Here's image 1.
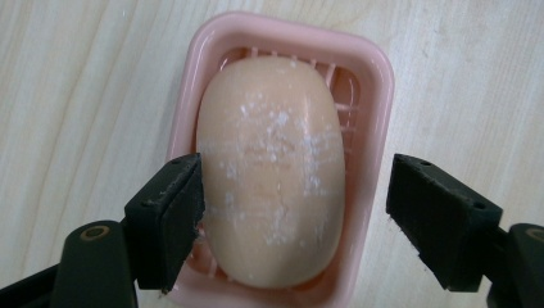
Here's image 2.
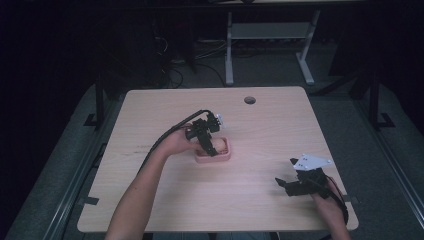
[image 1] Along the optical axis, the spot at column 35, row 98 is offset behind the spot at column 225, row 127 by 1.4 inches.
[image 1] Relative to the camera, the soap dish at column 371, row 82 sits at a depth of 4.7 inches.
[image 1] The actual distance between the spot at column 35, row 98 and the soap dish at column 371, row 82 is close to 6.4 inches.
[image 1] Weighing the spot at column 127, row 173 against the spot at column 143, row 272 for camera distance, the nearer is the spot at column 143, row 272.
